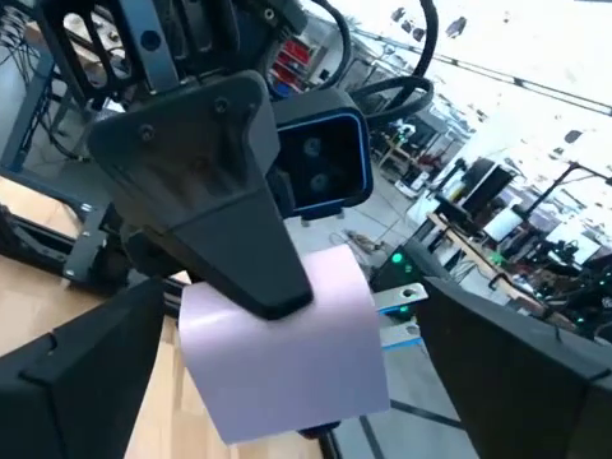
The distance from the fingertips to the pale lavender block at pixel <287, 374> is 0.9 inches.
